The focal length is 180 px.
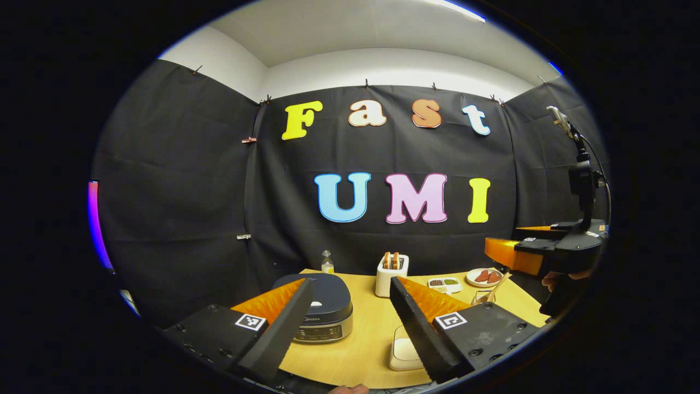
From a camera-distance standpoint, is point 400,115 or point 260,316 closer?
point 260,316

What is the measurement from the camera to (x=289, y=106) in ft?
3.576

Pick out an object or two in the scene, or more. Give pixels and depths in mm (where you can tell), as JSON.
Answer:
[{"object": "white toaster", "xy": [391, 272], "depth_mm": 632}, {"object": "rice cooker", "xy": [321, 308], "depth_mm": 330}, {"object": "wooden handle", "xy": [494, 290]}, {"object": "bench", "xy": [363, 342]}]

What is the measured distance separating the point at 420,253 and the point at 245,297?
1158 millimetres

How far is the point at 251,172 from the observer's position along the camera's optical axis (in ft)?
3.504

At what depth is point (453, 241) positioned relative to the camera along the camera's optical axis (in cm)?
86.5

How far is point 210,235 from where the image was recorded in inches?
29.00

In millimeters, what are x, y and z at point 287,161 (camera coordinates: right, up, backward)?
(-418, 300, -1072)

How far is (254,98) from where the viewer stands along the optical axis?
115.4 centimetres

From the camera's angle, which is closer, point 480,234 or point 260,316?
point 260,316

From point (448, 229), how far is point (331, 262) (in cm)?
68.8

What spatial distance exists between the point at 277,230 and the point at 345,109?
1.021 m

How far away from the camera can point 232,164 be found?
944 mm

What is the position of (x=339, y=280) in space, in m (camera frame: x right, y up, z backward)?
(-0.034, -0.279, -0.489)

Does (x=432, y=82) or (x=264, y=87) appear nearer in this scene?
(x=432, y=82)

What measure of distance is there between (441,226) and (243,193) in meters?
1.269

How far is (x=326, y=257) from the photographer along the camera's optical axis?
871 millimetres

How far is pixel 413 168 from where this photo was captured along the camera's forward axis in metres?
0.941
